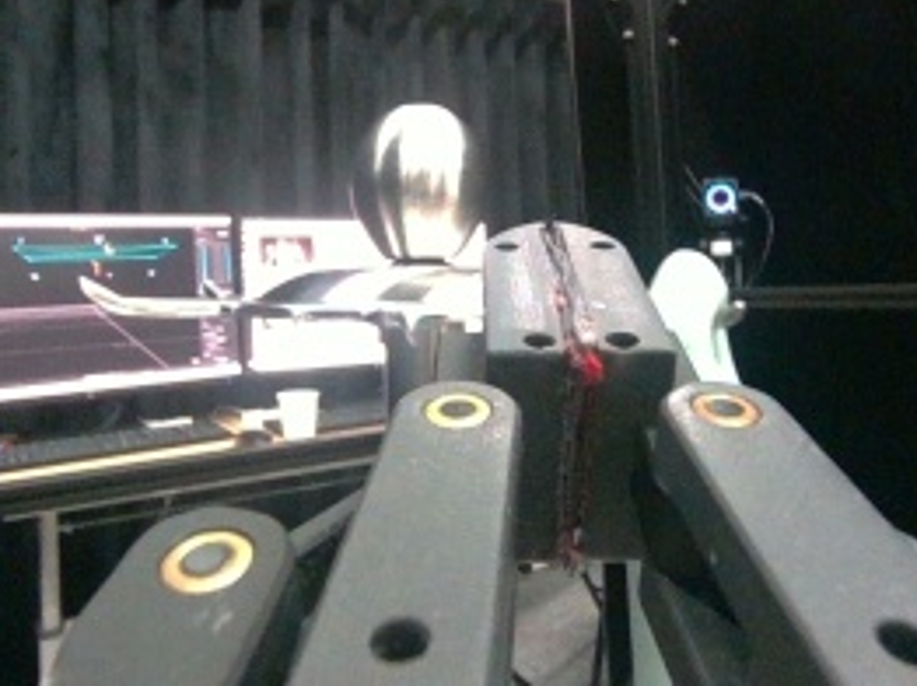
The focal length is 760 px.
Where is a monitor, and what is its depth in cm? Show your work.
Position in the image: (26, 344)
Endpoints: (61, 216), (75, 398)
Span in the image = sqrt((75 - 61)**2 + (398 - 216)**2) = 183 px
Physical span ~ 35.0 cm
Distance from the camera = focal length * physical span / span in the image = 760 * 35.0 / 183 = 145.4 cm
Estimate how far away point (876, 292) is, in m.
1.223
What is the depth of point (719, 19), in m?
1.515
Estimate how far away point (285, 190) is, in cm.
217.0
